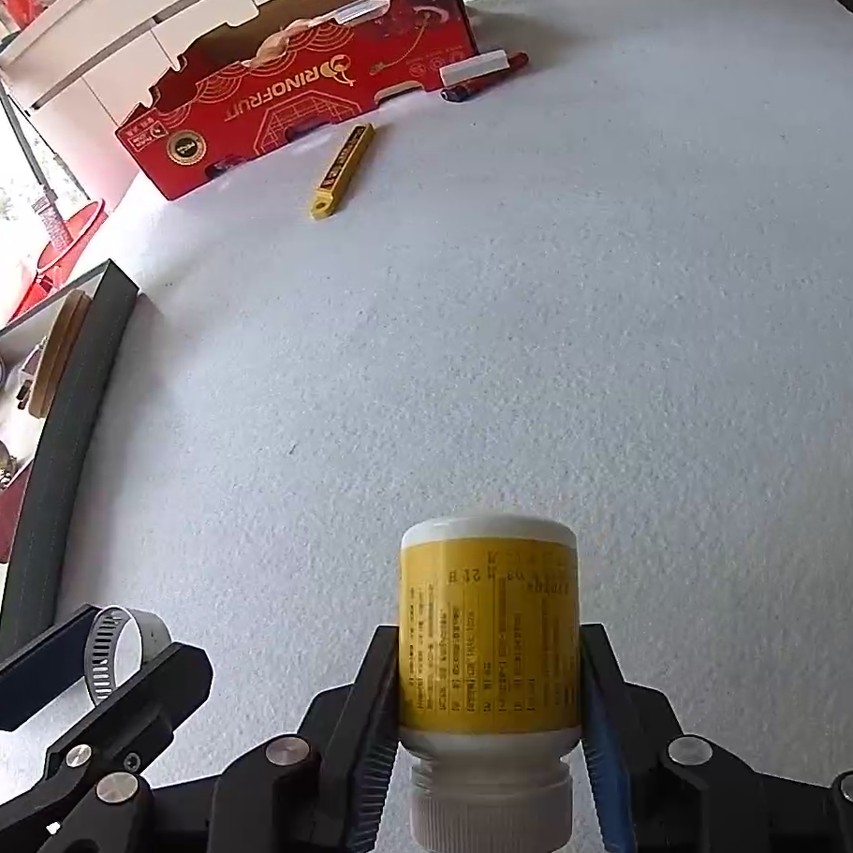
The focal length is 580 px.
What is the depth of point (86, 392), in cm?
28.2
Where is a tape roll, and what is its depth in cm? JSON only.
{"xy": [107, 666], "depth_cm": 14.1}
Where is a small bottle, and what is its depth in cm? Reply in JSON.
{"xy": [486, 586], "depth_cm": 9.6}
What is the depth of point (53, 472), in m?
0.25
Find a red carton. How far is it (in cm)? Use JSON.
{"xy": [215, 112], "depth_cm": 33.5}
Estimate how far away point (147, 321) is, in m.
0.32
